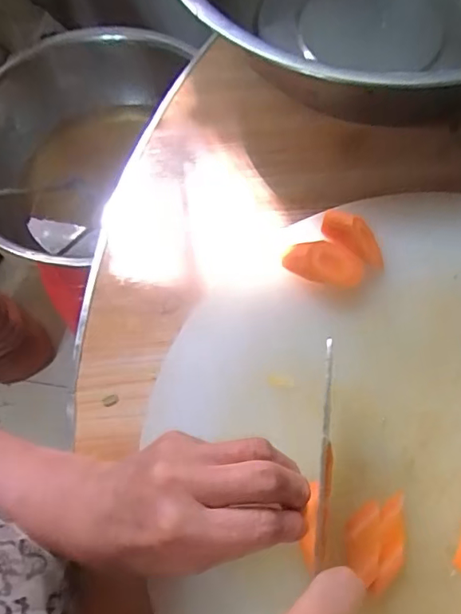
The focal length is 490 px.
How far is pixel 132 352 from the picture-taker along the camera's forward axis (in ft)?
1.29

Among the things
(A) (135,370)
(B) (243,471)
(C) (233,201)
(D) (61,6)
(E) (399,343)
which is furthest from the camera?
(D) (61,6)

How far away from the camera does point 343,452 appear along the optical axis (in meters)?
0.30

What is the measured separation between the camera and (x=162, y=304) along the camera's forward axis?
406mm

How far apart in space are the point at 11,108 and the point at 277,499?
28.05 inches

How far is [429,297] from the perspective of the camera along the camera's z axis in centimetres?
33.6

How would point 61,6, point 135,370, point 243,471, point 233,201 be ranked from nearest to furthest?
point 243,471
point 135,370
point 233,201
point 61,6

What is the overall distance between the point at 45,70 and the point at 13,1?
0.257 ft

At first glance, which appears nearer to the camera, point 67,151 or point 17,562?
point 17,562

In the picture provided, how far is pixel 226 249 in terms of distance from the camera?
0.41m

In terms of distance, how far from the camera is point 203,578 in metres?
0.27

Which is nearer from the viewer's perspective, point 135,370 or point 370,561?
point 370,561

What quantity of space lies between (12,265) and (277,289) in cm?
105.7

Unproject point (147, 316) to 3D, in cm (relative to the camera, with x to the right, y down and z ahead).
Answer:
(-6.2, 1.2, 40.6)

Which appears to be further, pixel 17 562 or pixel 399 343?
pixel 399 343

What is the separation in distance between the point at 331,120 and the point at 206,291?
0.20m

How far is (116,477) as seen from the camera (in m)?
0.27

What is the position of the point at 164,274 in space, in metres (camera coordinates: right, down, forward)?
(-0.050, -0.022, 0.423)

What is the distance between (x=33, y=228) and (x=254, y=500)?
1.869ft

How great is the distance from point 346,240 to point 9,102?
60.3cm

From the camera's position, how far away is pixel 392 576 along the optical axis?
0.26m

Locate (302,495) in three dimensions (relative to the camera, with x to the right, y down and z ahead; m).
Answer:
(0.040, 0.105, 0.253)

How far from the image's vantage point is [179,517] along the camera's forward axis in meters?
0.23
